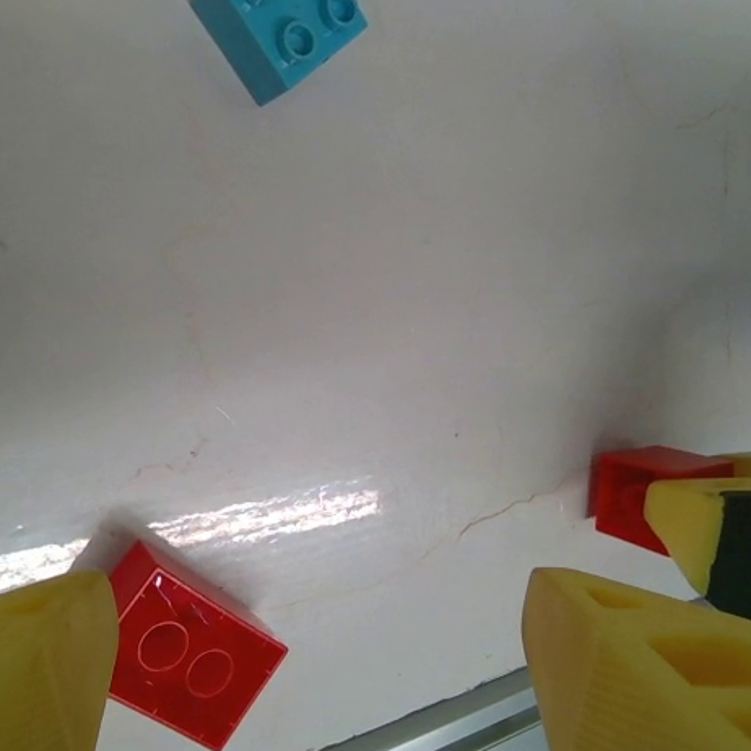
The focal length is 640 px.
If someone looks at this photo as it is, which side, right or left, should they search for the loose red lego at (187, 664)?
left
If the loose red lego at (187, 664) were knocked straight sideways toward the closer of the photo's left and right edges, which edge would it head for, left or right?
left
